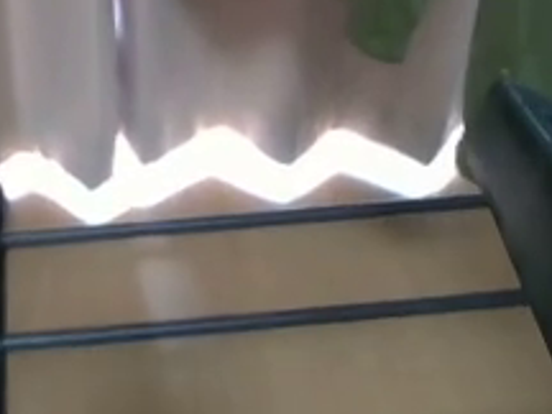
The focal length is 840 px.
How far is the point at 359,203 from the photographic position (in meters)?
1.148

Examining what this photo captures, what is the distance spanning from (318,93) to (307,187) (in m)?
0.133

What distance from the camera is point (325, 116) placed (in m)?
1.132

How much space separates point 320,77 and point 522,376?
0.414m

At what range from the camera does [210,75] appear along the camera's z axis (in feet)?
3.484

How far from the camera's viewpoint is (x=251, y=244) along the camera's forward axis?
1.085m

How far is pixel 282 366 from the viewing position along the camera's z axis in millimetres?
964

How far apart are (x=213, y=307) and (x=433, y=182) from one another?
1.187ft

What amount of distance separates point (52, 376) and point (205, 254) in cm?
25.4

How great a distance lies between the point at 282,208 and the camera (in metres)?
1.124

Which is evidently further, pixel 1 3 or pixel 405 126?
pixel 405 126

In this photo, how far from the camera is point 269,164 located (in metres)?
1.155

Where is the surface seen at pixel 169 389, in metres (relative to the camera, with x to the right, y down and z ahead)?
(-0.119, 0.199, 0.925)

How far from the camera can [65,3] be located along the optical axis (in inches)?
36.97

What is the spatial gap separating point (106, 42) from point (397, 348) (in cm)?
48.7

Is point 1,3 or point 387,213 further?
point 387,213

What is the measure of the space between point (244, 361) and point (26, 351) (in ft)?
0.809

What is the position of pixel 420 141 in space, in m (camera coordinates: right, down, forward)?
(0.184, -0.089, 1.167)

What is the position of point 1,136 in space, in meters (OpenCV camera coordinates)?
(-0.363, -0.093, 1.063)

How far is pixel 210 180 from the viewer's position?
1.152 metres
